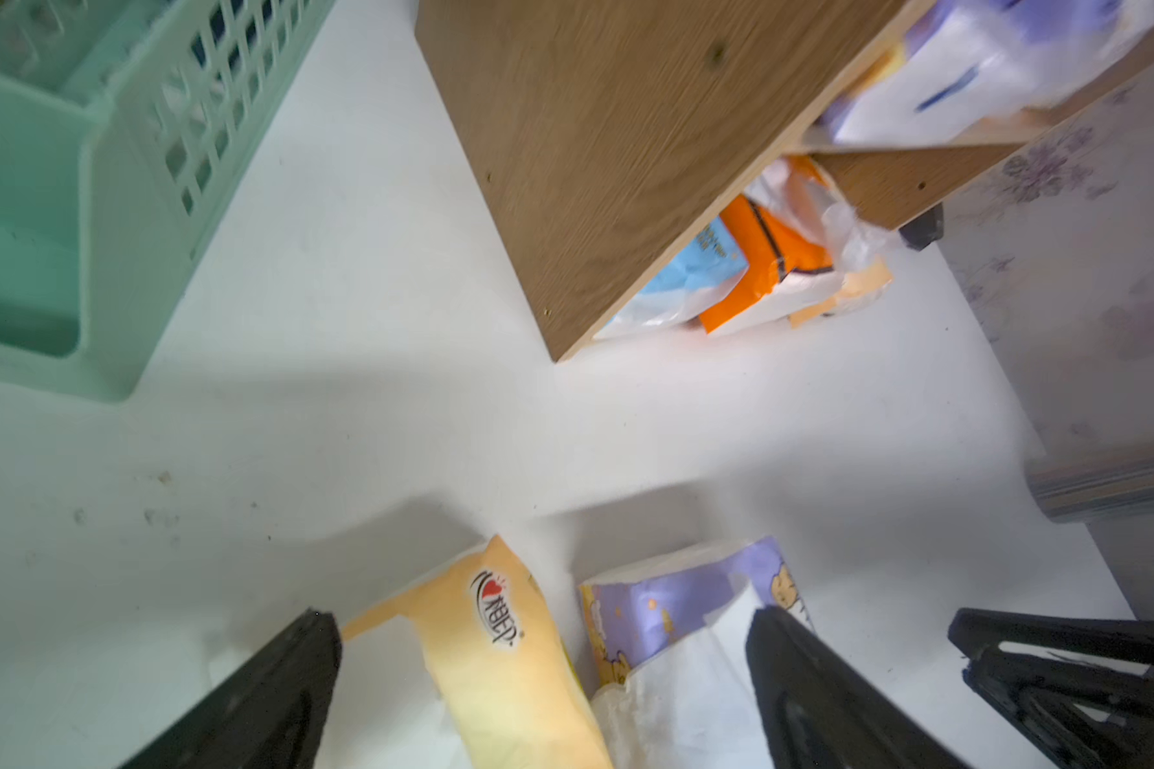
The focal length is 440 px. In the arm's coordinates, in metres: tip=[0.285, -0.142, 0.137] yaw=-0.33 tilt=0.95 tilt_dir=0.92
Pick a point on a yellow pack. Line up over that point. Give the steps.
Yellow pack: at (509, 670)
Going straight down, the gripper lands at: (460, 611)
Error right in the image ~ 0.020 m
Error up in the image ~ -0.019 m
Image right, in the arm's axes = (cos(yaw), sin(yaw)) = (cos(-0.33), sin(-0.33)) = (0.946, -0.324)
Image up, in the arm's axes = (-sin(yaw), cos(yaw)) = (0.324, 0.946)
Move = error right * image right + error up * image up = 0.020 * (0.946, -0.324) + (-0.019) * (0.324, 0.946) = (0.013, -0.024) m
Goal = tip + move = (0.285, -0.142) + (0.013, -0.024) = (0.298, -0.166) m
Distance to move = sqrt(0.013**2 + (-0.024)**2) = 0.027 m
Lined up to begin with (within 0.02 m)? 0.027 >= 0.02, so no
